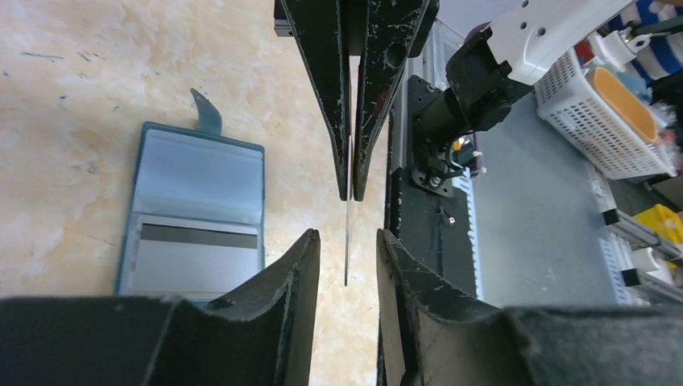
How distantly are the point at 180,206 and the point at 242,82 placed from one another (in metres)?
0.16

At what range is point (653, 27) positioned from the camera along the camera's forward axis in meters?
1.12

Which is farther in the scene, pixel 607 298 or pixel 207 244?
pixel 607 298

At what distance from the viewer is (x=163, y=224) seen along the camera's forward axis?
0.839 feet

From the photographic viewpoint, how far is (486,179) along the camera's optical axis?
527 millimetres

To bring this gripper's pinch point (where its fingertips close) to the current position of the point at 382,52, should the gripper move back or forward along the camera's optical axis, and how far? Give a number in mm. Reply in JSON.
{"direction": "back", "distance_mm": 21}

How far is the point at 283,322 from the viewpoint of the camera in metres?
0.07

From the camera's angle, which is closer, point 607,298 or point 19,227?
point 19,227

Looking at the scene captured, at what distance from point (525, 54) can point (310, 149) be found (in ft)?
0.77

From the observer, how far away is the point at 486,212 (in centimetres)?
49.2

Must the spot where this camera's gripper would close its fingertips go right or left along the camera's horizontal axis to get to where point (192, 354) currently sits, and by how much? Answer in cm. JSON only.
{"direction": "left", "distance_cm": 1.6}

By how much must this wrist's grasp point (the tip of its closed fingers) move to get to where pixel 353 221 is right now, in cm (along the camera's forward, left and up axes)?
(21.5, -0.6, -1.0)

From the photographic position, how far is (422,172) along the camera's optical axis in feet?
1.45

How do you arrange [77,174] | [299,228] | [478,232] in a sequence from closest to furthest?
1. [77,174]
2. [299,228]
3. [478,232]

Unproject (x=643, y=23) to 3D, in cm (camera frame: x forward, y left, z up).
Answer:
(114.7, -98.8, 56.5)

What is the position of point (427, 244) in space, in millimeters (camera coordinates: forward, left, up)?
(404, -93, -59)

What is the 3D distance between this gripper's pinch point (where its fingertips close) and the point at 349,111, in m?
0.06

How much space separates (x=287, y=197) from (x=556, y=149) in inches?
24.77

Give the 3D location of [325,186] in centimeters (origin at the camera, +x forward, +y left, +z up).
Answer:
(36.5, 2.2, 0.7)

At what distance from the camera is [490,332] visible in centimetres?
3.9

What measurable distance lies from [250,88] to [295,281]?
318 millimetres

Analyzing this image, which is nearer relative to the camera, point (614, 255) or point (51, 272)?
point (51, 272)

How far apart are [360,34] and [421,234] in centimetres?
30.2

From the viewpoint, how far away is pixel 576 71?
2.121 ft

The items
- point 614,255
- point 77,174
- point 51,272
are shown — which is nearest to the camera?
point 51,272

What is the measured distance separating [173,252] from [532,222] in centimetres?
51.5

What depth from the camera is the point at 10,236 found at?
0.21 m
